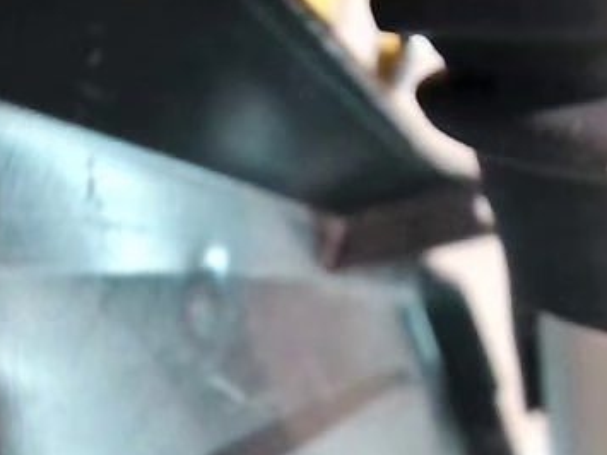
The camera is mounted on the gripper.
> Using depth, how far is the spot at pixel (84, 11) from the spot at pixel (33, 14)? Use millimeters.
7
> The spot at pixel (84, 11) is how far from the camera? Use millimeters.
66
> What is the depth value of the spot at pixel (33, 14)? Use millimeters.
64
> what depth is the spot at pixel (69, 19) at
Use millimeters.
67
> Camera-to-spot at pixel (57, 69) range? Use millimeters.
76
